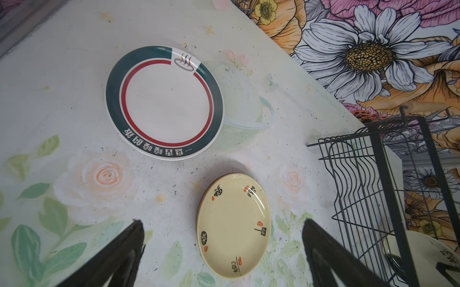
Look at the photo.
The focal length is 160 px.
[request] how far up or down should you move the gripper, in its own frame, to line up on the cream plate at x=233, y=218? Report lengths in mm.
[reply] 163 millimetres down
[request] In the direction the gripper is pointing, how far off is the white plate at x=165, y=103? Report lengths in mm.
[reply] approx. 202 millimetres
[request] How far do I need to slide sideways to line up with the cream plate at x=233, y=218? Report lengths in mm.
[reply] 20 millimetres right
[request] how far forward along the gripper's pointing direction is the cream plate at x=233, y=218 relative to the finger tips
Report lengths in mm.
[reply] approx. 137 millimetres
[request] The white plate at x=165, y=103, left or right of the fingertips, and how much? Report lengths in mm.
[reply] 93 millimetres left
